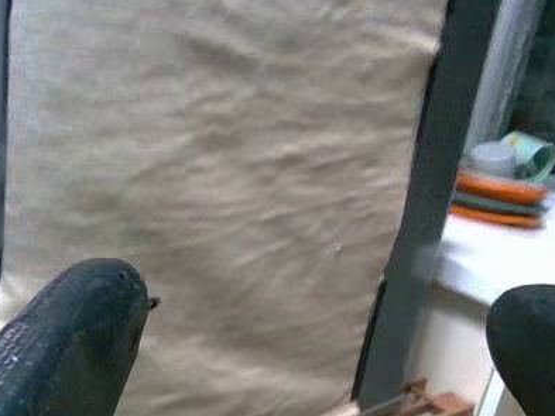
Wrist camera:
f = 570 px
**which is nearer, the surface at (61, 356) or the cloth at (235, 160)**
surface at (61, 356)

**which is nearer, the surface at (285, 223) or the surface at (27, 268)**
surface at (27, 268)

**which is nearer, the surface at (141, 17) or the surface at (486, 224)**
surface at (141, 17)

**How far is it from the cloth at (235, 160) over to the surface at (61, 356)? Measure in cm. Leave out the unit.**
30.1

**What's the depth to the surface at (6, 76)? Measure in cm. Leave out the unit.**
29.6

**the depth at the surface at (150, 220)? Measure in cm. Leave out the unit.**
33.7

